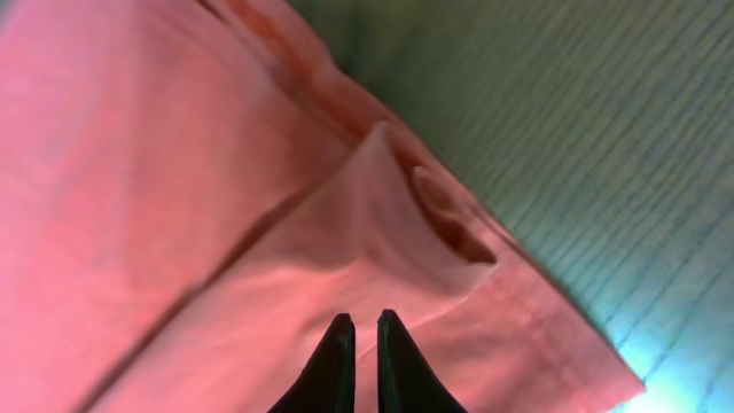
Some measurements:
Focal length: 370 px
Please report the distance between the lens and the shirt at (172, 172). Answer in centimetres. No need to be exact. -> 17 centimetres.
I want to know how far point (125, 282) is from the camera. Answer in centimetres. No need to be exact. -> 19 centimetres, roughly.
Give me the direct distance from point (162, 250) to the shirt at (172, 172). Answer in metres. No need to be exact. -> It's about 0.04 metres.
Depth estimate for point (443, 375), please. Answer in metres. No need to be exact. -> 0.15 metres.
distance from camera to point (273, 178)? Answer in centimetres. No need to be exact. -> Roughly 16 centimetres.
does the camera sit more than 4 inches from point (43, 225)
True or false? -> true
